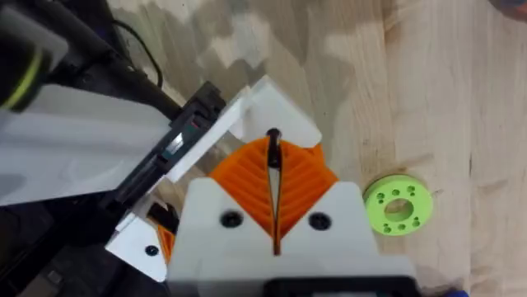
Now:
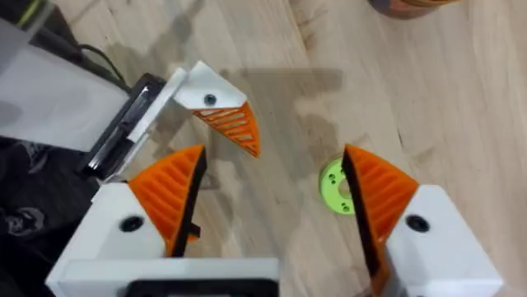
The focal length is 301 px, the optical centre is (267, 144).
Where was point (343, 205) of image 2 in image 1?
[385, 225]
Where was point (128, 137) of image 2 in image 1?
[165, 176]
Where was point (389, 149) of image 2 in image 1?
[454, 174]
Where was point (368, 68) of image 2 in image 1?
[457, 78]
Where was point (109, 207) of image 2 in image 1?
on the gripper
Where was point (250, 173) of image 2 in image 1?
hidden
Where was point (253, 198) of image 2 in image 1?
hidden
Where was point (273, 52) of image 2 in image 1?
[344, 41]
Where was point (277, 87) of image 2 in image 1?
[338, 85]
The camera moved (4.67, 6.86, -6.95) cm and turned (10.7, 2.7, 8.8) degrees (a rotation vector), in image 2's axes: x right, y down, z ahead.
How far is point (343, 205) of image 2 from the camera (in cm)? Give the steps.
Same point in image 1: (385, 225)
Lens distortion: small
With the camera's turn undone = (385, 225) rotated by (-10.7, -2.7, -8.8) degrees = (392, 267)
Shift in y = 267 - 205 = 62 px
Pixels from centre = 267 - 144 = 123 px
Depth = (focal length × move down - pixels from centre × move ahead) / shift = (301 × 6.86 - 123 × (-6.95)) / 62 = (2064.86 - (-854.85)) / 62 = 2919.71 / 62 = 47.1 cm
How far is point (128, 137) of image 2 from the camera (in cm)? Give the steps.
Same point in image 1: (165, 176)
Lens distortion: small
With the camera's turn undone = (165, 176) rotated by (-10.7, -2.7, -8.8) degrees = (155, 253)
Shift in y = 253 - 137 = 116 px
Pixels from centre = 253 - 144 = 109 px
Depth = (focal length × move down - pixels from centre × move ahead) / shift = (301 × 6.86 - 109 × (-6.95)) / 116 = (2064.86 - (-757.55)) / 116 = 2822.41 / 116 = 24.3 cm
